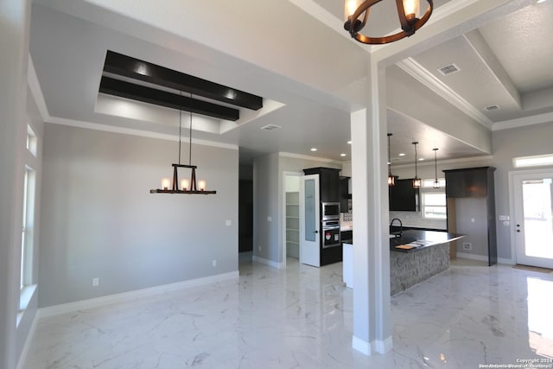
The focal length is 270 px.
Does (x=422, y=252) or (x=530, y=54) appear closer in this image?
(x=530, y=54)

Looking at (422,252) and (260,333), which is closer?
(260,333)

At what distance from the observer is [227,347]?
2.86 meters

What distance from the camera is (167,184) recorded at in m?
3.52

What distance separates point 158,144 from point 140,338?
3025 mm

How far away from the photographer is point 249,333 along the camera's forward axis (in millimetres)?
3172

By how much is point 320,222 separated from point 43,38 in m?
5.61

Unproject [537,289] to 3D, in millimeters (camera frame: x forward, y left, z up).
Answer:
(4625, -4550, -1820)

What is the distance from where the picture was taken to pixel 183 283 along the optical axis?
4.88m

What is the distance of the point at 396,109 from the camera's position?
11.2 feet

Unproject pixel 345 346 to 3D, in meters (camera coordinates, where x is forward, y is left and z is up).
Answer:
(2.87, -0.74, -1.75)

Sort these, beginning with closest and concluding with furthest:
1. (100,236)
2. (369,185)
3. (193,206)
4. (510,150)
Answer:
(369,185)
(100,236)
(193,206)
(510,150)

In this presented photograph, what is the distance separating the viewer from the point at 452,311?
3.76 m

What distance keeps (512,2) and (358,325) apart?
3035 mm

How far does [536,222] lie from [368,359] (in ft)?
19.8

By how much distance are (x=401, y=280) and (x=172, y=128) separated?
15.2ft

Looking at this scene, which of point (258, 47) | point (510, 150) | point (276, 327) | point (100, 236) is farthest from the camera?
point (510, 150)

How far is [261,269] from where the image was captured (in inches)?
245

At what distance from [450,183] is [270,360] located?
6.74 m

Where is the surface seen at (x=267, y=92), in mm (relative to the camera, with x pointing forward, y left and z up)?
(2830, 97, 976)

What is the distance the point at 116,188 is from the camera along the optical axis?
4.27m

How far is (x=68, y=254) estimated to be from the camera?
382cm
